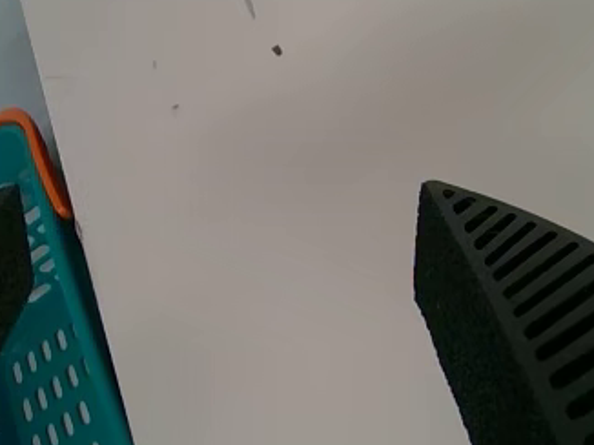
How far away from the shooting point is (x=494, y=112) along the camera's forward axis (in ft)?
0.923

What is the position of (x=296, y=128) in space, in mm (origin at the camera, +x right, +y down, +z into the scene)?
(-1, -42, 316)

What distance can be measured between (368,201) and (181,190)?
0.092m

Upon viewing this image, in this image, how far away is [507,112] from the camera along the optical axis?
279 mm

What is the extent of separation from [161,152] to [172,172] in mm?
14

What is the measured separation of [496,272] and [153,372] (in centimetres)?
22.7

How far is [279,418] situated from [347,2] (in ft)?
0.612

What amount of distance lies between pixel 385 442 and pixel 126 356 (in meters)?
0.122

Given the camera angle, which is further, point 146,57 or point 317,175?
point 146,57

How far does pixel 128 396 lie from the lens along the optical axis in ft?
1.004

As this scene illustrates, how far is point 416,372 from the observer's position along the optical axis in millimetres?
262

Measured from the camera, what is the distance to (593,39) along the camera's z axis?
275 mm

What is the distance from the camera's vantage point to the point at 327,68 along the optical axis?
0.320 meters

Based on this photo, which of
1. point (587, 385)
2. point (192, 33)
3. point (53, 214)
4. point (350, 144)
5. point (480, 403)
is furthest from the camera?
point (53, 214)

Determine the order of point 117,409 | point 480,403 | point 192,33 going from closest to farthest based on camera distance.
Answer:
1. point 480,403
2. point 117,409
3. point 192,33

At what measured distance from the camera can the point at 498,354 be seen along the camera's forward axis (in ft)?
0.315

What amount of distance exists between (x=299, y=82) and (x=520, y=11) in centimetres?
9.8

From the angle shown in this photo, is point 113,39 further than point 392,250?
Yes

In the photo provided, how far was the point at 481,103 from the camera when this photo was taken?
28.5 centimetres

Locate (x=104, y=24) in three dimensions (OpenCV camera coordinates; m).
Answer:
(-0.108, -0.111, 0.389)

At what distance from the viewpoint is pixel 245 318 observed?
0.296 m

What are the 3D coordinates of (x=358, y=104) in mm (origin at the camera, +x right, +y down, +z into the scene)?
(26, -51, 307)

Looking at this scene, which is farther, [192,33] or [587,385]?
[192,33]
